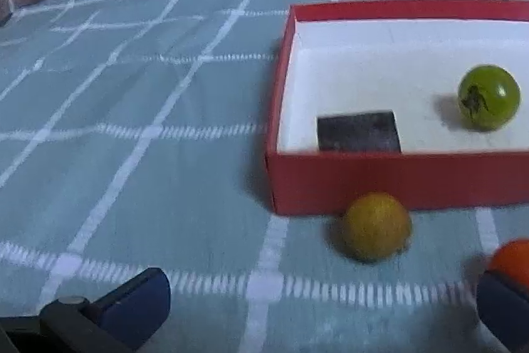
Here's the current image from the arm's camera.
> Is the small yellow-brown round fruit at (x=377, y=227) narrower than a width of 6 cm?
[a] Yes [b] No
[a]
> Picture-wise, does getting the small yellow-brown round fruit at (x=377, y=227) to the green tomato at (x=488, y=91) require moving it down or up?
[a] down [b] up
[b]
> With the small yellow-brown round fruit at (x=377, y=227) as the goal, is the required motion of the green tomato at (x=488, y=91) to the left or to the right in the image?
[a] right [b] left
[b]
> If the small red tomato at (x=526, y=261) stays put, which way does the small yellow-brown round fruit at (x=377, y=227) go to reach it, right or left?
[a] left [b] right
[b]
